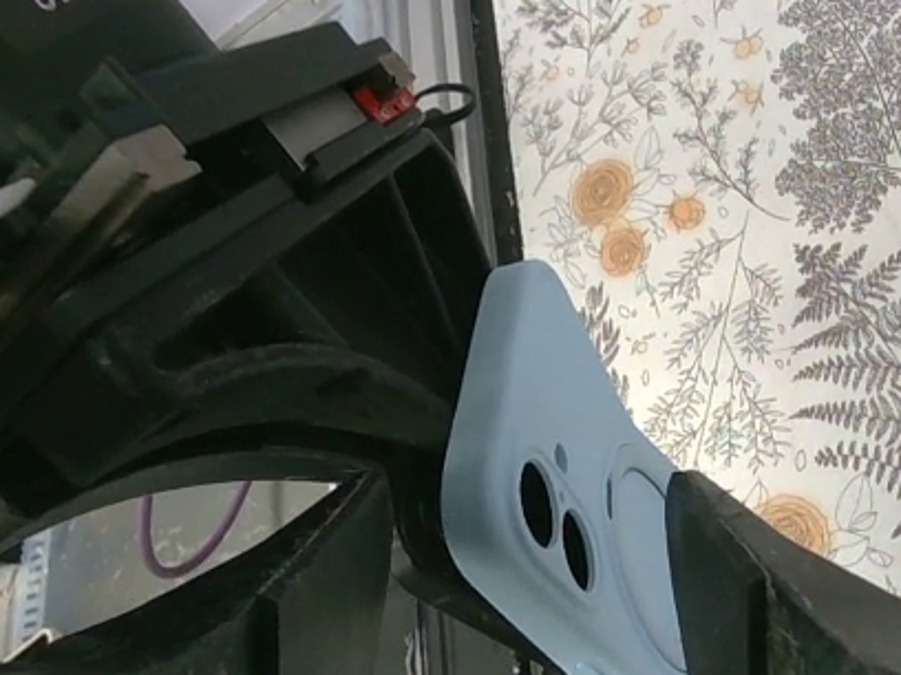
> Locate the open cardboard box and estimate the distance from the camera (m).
no open cardboard box in view
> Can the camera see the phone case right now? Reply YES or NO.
YES
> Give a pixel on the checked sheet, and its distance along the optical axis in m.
not in frame
